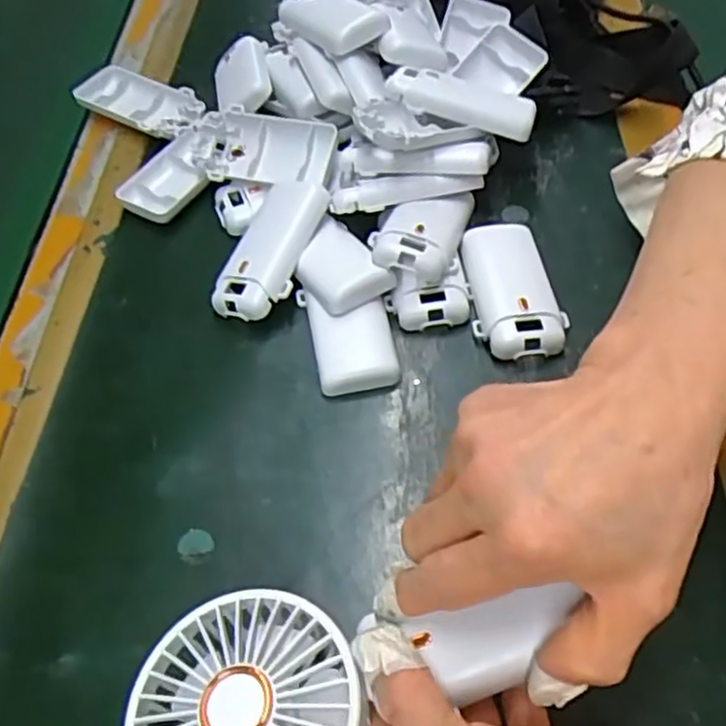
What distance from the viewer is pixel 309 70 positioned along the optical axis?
1.561ft

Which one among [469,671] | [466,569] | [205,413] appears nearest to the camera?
[466,569]

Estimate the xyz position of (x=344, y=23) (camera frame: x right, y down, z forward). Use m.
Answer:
(-0.012, -0.218, 0.455)

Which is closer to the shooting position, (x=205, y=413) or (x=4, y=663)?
(x=4, y=663)

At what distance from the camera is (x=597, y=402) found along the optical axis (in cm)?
22.4

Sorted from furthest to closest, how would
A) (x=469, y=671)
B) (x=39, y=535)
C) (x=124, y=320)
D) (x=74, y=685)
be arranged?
(x=124, y=320)
(x=39, y=535)
(x=74, y=685)
(x=469, y=671)

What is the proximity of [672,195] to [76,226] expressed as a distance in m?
0.36

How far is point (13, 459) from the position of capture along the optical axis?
0.36m

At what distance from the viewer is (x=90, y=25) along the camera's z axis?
832mm

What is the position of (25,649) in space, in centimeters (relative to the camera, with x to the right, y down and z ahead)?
(-14.9, 12.6, 30.4)

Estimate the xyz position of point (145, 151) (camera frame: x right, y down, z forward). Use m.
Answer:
(-0.158, -0.154, 0.513)

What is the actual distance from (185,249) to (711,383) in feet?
1.10

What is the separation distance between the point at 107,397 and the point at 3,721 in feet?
0.53

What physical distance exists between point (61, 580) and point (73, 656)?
0.118ft

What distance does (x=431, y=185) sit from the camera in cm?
41.7

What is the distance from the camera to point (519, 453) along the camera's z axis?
217mm

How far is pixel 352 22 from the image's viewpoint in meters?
0.45

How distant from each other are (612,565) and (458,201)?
272 mm

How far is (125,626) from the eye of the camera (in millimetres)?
309

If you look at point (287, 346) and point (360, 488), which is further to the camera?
point (287, 346)

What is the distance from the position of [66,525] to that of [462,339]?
0.23 m

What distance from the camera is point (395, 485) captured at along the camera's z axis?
0.34 metres

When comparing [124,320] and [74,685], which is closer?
[74,685]
